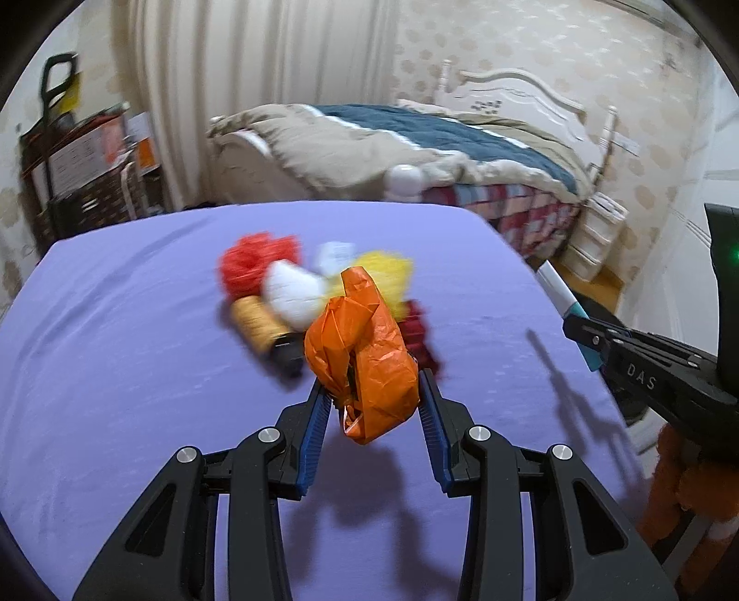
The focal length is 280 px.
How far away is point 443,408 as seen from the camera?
0.287 feet

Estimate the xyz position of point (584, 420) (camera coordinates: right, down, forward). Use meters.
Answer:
(0.165, 0.085, 0.163)

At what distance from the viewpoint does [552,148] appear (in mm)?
1282

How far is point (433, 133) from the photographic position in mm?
729

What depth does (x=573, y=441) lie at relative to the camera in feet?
0.494

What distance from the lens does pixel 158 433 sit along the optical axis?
129 millimetres

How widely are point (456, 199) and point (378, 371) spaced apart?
564mm

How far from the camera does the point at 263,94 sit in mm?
1375

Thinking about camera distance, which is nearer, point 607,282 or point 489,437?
point 489,437

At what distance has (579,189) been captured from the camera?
117.4 centimetres

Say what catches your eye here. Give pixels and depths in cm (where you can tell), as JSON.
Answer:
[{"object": "crumpled orange wrapper", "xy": [365, 352], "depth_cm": 10.2}, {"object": "purple table", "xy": [116, 333]}, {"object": "small brown bottle", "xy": [266, 324], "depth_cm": 18.0}]

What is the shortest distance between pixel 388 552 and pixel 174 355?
0.632 feet

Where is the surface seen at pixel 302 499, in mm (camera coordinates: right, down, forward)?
(-37, 100, 122)

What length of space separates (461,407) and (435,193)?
20.19 inches

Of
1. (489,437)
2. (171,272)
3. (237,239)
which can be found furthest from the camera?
(237,239)

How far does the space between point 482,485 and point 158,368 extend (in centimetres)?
21.4

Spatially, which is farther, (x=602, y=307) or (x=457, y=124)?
(x=457, y=124)

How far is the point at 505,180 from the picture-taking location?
67.3cm
